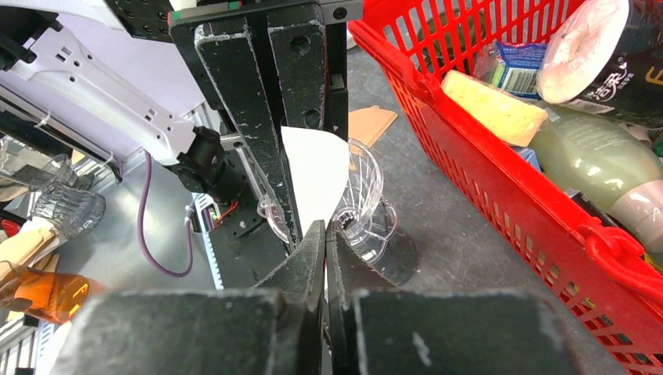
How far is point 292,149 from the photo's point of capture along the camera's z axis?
0.153m

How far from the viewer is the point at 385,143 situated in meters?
0.541

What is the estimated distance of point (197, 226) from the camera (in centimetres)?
60.4

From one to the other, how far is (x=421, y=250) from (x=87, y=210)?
68.9 cm

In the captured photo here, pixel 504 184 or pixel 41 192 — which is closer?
pixel 504 184

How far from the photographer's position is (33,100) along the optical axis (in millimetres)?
643

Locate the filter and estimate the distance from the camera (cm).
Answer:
[317, 172], 15.3 cm

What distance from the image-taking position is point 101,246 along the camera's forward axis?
0.686 m

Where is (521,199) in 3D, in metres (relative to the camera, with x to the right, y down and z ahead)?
(0.133, 0.008, 0.233)

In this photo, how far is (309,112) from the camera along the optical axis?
14.9 cm

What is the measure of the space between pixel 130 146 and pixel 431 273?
2.408ft

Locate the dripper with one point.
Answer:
(364, 205)

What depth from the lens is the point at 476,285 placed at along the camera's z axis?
0.391 m

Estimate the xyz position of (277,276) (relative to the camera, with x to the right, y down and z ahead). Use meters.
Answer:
(-0.013, 0.022, 0.085)

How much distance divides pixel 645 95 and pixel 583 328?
8.91 inches

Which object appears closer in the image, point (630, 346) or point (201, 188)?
point (630, 346)

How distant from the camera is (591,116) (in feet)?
1.113

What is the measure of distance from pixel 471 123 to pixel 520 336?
0.714 ft

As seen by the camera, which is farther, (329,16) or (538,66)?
(538,66)
